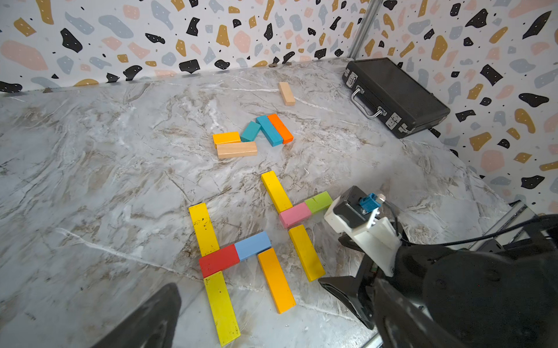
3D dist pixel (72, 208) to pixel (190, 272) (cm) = 23.0
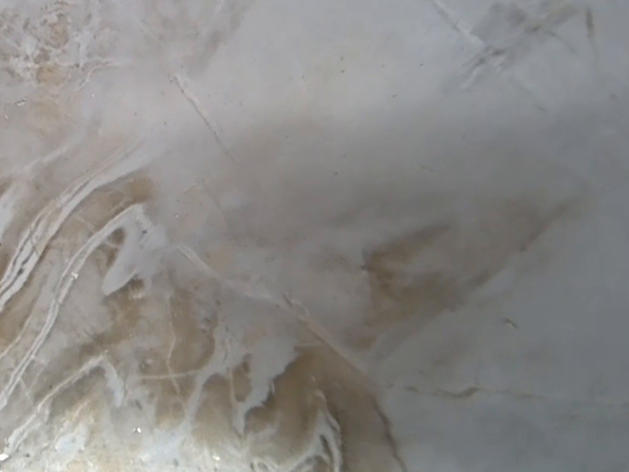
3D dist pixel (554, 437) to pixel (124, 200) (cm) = 13.7
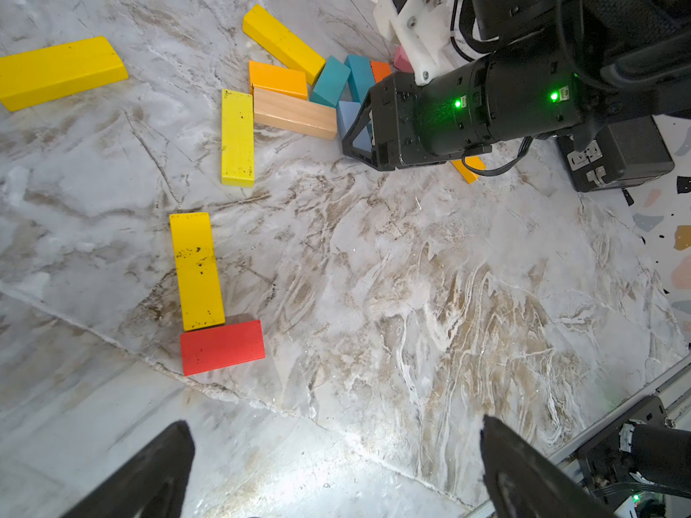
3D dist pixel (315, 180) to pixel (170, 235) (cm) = 14.8
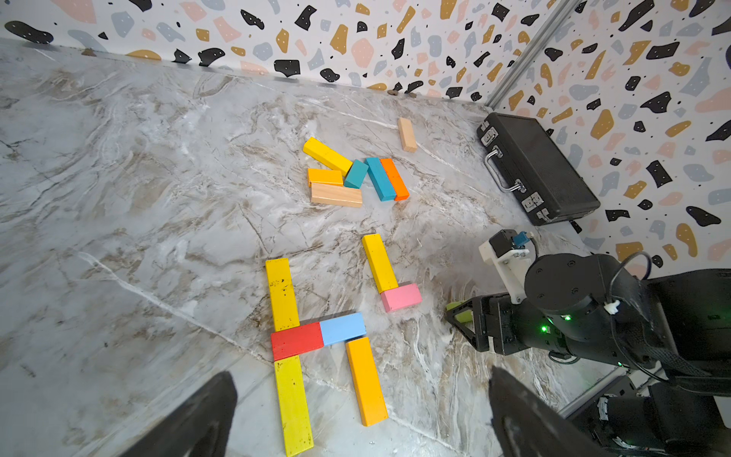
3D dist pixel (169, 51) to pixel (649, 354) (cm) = 77.9
